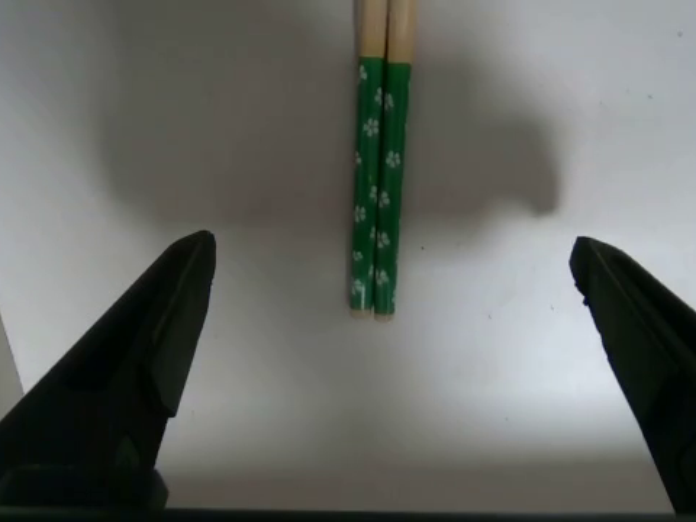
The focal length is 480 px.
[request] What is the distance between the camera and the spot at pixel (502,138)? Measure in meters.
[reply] Around 0.143 meters
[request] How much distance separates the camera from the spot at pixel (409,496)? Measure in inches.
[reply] Around 7.5 inches
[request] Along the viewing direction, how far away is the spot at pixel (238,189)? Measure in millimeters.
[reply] Around 147 millimeters
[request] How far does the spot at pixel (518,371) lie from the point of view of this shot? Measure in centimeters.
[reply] Around 17.1 centimeters
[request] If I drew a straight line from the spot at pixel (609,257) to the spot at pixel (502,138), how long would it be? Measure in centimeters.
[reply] Around 4.9 centimeters
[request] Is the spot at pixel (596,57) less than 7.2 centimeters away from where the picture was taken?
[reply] No
